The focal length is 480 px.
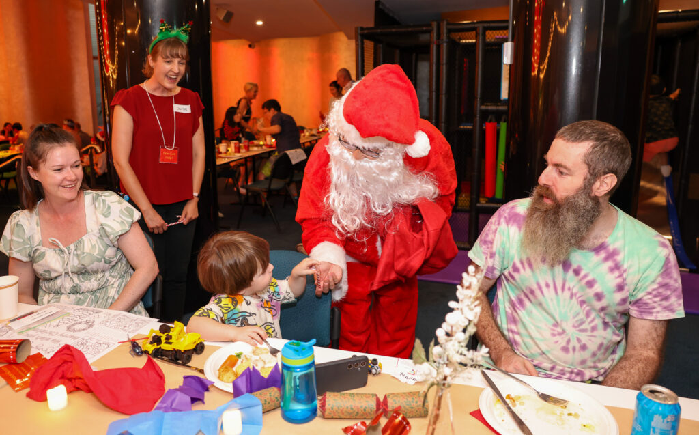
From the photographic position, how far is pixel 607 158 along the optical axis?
157cm

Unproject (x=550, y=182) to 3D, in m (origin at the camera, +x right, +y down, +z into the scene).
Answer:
(0.69, -0.12, 1.67)

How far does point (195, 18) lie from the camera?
303 cm

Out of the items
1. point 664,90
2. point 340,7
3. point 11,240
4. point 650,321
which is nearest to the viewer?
point 650,321

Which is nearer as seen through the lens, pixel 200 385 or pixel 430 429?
pixel 430 429

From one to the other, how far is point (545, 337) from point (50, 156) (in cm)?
194

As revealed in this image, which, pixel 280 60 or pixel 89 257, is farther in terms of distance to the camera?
pixel 280 60

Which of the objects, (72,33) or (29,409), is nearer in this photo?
(29,409)

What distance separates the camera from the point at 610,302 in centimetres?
160

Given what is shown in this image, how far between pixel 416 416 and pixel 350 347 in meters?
1.04

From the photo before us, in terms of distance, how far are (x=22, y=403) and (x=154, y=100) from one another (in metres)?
1.88

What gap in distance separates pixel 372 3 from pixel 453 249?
713 centimetres

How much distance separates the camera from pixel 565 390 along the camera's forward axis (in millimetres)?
1252

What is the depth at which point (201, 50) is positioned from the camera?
3119mm

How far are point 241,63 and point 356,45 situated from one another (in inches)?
394

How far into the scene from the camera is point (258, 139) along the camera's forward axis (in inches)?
347

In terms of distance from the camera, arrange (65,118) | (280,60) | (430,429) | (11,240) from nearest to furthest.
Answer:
(430,429)
(11,240)
(65,118)
(280,60)

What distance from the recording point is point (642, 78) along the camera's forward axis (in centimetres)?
232

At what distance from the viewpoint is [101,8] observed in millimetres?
2990

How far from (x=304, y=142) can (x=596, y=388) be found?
882 cm

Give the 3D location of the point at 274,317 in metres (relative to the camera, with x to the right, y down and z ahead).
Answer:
(-0.29, 0.39, 1.88)

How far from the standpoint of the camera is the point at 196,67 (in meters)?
3.11

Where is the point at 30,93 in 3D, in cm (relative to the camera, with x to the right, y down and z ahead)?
(-626, -244, 951)
